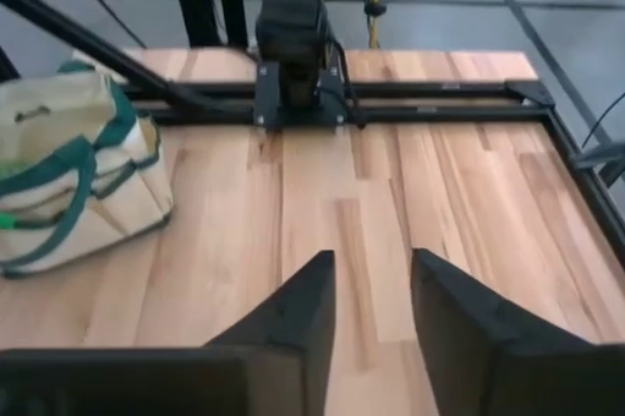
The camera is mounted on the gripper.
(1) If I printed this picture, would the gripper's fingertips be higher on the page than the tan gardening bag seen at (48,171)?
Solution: no
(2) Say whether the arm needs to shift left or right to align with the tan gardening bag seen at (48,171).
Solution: left
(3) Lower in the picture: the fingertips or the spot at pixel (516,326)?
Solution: the spot at pixel (516,326)
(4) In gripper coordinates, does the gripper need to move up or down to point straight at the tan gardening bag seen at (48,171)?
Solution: down
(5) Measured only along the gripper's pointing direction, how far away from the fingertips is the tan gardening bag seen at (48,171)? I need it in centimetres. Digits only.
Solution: 20.2
